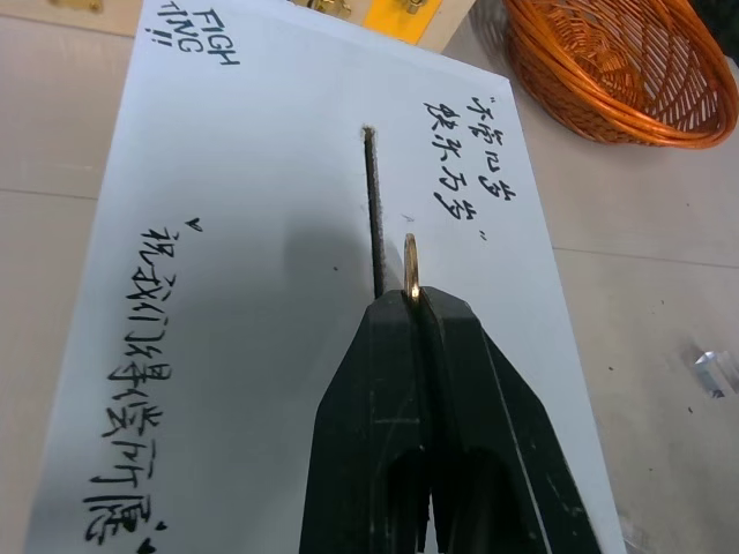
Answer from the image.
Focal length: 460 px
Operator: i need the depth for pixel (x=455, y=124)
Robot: 6.0in from the camera.
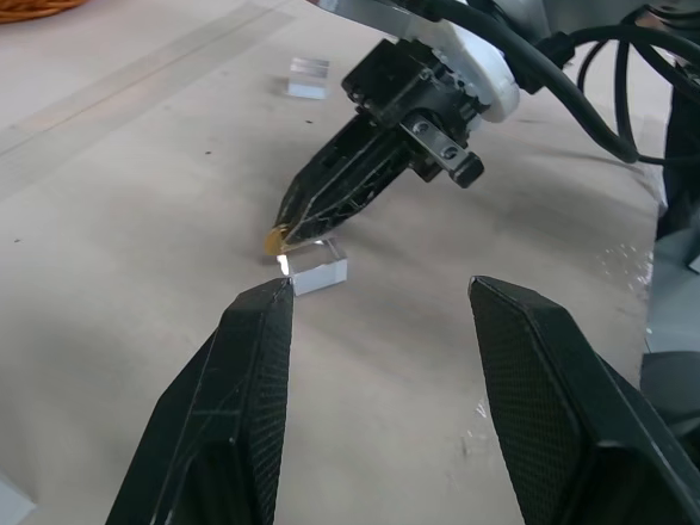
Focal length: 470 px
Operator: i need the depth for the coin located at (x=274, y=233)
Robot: 9.0in from the camera.
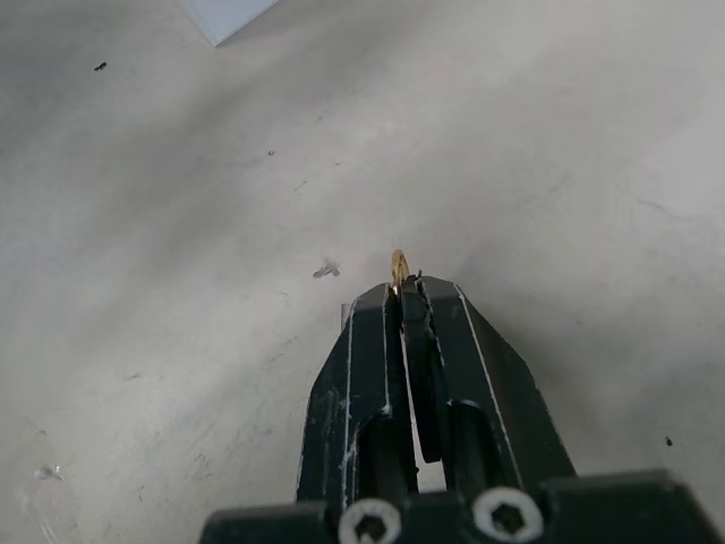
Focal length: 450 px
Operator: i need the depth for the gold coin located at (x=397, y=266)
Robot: 4.5in from the camera.
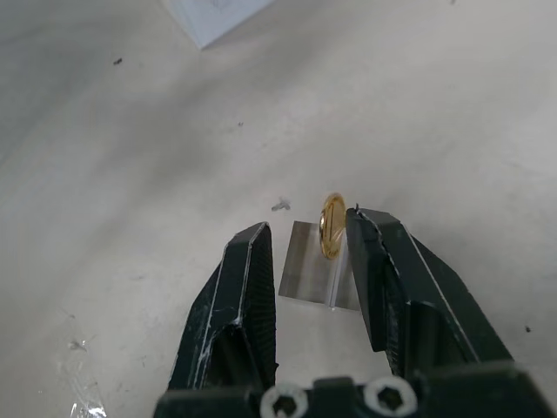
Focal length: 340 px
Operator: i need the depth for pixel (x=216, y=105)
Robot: 7.1in from the camera.
